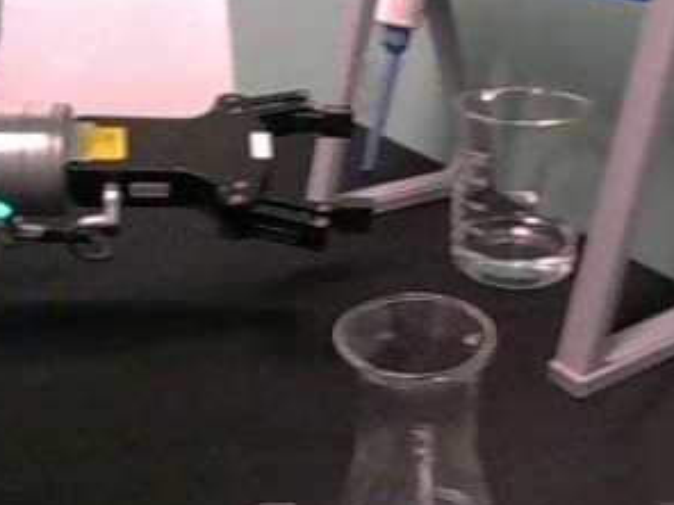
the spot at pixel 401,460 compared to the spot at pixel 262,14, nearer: the spot at pixel 401,460
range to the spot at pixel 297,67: 104.5 cm
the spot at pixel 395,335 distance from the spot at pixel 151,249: 42.0 cm
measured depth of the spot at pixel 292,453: 43.8 cm
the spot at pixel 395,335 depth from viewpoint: 26.7 cm
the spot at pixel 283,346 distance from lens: 52.9 cm
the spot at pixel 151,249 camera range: 65.9 cm
